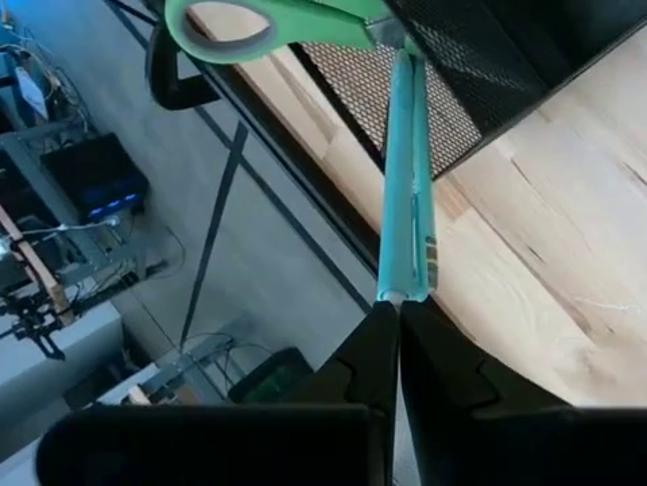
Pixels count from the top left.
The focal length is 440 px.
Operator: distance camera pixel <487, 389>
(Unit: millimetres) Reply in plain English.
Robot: The distance from the camera to pixel <487, 389> is 61 mm.
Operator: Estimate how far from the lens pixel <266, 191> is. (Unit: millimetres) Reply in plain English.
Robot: Relative to the camera, pixel <266, 191> sits at a depth of 2098 mm.
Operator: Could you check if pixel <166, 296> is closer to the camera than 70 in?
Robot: No.
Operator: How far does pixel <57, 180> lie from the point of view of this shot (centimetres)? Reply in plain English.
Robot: The camera sees pixel <57, 180> at a depth of 292.3 cm.
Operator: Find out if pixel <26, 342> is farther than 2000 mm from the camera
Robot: Yes.
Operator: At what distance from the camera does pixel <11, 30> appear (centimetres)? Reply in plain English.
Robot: The camera is separated from pixel <11, 30> by 369.2 cm.
